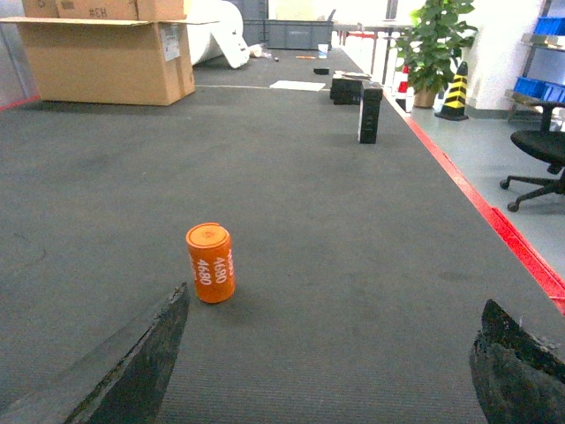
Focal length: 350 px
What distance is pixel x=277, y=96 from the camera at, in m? Approximately 1.337 metres.
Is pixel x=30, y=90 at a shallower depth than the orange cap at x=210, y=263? No.
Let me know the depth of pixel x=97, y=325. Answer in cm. Approximately 37.0 centimetres.
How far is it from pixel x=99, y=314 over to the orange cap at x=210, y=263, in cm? Approximately 13.8 centimetres.
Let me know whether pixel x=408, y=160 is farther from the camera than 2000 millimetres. No.
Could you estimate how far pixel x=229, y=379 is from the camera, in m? Approximately 0.323 metres.
